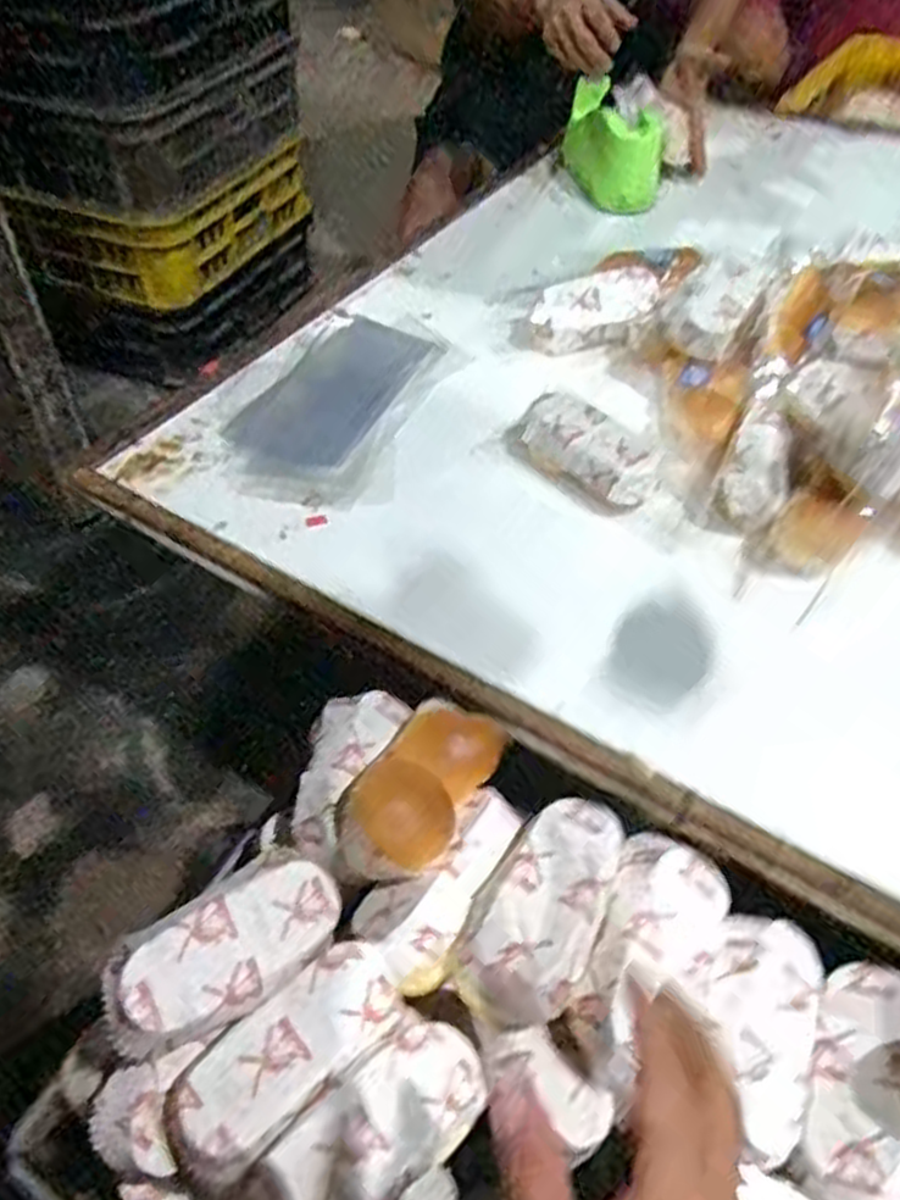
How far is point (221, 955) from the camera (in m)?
0.524
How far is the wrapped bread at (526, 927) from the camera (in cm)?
55.4
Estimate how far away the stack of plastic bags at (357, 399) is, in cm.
95.0
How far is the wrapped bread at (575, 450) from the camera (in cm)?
84.6
